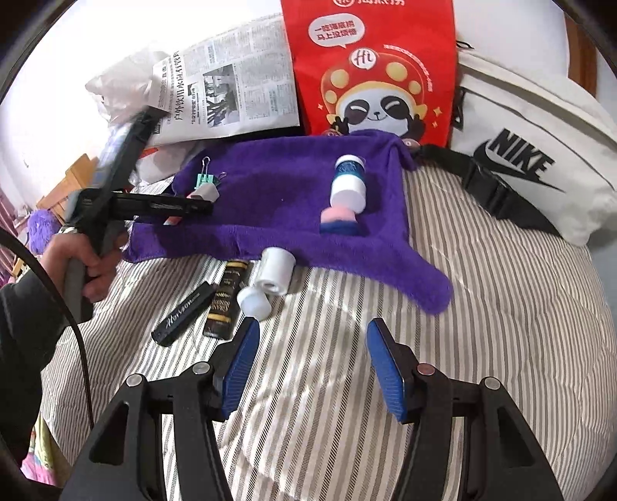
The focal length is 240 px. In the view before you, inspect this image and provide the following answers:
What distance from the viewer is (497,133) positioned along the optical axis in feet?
0.667

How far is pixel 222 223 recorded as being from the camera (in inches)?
10.66

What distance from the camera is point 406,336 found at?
163mm

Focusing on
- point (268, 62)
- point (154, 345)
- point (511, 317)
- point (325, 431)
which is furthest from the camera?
point (268, 62)

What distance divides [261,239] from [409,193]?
0.187 metres

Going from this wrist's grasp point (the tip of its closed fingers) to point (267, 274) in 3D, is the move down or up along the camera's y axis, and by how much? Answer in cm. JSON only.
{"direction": "up", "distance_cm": 2.7}

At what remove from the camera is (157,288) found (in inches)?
9.05

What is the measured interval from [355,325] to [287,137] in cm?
29.6

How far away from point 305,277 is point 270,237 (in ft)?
0.152

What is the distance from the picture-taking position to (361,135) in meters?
0.303

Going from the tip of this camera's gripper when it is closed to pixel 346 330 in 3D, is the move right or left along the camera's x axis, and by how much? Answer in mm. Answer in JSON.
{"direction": "right", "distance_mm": 24}

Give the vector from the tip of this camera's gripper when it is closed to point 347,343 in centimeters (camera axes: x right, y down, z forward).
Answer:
(2.4, 2.3, 3.9)

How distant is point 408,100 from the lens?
0.829ft

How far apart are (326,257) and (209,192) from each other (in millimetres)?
197

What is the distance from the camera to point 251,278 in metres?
0.216

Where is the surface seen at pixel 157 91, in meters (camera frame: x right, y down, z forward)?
(-0.279, -0.306, 0.271)

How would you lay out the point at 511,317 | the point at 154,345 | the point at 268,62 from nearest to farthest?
the point at 511,317 < the point at 154,345 < the point at 268,62

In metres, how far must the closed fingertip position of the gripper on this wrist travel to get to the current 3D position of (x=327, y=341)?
0.049

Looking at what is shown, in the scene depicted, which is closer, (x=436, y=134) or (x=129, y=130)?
(x=129, y=130)

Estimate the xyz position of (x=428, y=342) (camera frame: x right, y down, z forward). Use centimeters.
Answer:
(8.6, 6.0, 15.6)

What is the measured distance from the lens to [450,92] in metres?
0.221

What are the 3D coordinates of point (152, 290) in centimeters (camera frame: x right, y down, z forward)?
(-18.6, 3.3, 22.9)

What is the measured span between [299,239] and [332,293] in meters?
0.052

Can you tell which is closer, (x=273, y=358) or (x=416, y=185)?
(x=273, y=358)

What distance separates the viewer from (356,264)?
7.54 inches

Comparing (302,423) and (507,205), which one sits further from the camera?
(507,205)

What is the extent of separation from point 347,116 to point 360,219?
176 millimetres
